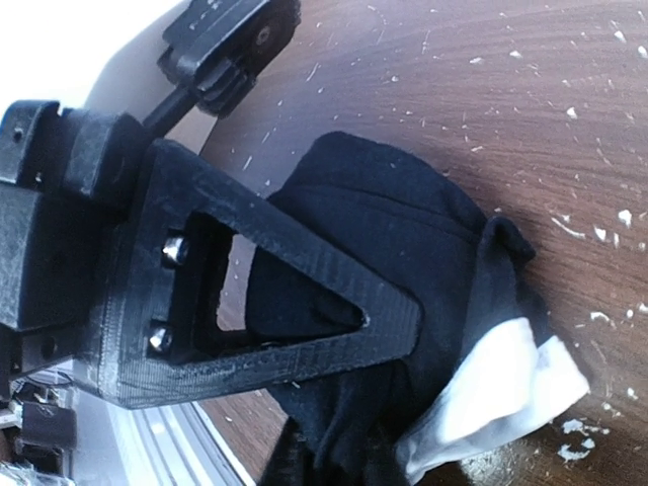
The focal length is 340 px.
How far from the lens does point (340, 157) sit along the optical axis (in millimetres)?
95

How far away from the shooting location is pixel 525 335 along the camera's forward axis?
2.82 inches

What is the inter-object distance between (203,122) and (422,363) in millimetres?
313

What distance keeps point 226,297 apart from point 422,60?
0.575ft

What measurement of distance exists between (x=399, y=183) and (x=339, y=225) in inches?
0.77

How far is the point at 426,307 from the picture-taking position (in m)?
0.086

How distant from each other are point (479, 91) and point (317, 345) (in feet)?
0.385

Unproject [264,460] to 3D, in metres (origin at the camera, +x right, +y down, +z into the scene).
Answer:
(-0.031, 0.107, 0.143)

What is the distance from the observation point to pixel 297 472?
0.204ft

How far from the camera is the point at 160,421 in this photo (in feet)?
0.746

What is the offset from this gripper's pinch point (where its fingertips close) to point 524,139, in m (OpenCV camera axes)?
(0.068, -0.091, 0.013)

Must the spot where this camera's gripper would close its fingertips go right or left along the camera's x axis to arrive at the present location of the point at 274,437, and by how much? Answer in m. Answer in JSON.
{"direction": "left", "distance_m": 0.027}

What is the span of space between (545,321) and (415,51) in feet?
0.470

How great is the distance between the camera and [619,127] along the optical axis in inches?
3.16

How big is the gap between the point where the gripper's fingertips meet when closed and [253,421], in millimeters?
84

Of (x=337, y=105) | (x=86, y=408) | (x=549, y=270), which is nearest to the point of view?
(x=549, y=270)

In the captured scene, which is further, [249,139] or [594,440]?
[249,139]

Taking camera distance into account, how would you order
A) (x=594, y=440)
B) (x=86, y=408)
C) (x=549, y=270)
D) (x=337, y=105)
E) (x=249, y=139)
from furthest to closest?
(x=86, y=408)
(x=249, y=139)
(x=337, y=105)
(x=549, y=270)
(x=594, y=440)

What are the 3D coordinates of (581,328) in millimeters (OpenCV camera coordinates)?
(71, 25, 77)

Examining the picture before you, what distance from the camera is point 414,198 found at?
0.089m

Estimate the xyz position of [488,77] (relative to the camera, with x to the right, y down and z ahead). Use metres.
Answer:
(0.067, -0.068, 0.122)

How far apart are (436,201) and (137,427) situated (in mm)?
323

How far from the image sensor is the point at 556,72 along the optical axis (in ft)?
0.329

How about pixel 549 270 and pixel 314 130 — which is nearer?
pixel 549 270

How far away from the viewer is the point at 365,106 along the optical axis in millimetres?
170

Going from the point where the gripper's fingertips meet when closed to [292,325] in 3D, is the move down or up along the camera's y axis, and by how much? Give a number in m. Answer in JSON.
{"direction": "up", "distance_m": 0.033}

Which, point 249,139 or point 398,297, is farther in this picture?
point 249,139
